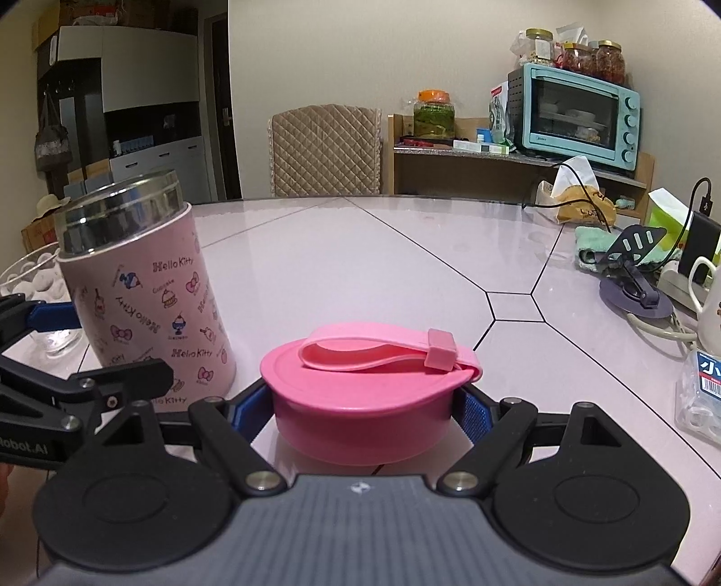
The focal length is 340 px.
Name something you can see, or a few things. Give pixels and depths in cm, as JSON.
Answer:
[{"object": "toaster oven", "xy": [577, 113], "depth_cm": 78.1}, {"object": "pink cap", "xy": [365, 392], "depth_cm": 11.0}, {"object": "phone stand", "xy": [636, 280], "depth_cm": 23.7}, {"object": "chair", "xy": [325, 149], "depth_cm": 110.8}]

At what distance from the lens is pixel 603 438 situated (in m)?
0.07

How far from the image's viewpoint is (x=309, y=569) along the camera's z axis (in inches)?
1.37

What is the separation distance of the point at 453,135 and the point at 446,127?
0.121ft

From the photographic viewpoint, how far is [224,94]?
2.44 meters

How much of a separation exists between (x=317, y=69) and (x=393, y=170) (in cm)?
61.7

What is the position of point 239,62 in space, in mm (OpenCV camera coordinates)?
(-527, -1031, 1090)

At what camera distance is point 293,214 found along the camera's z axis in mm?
500

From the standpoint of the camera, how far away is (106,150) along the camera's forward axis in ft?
5.25

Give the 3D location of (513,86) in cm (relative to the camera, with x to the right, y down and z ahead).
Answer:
(47.7, -69.1, 82.2)

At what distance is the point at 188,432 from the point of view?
0.09 metres

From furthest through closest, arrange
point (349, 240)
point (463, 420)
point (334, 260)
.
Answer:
point (349, 240) → point (334, 260) → point (463, 420)

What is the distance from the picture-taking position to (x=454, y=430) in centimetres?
15.6

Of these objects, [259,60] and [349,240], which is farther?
[259,60]

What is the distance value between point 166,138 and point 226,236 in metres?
2.81

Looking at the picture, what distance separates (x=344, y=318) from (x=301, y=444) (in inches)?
5.68

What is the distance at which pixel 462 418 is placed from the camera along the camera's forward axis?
11.7 centimetres

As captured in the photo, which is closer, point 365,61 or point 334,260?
point 334,260
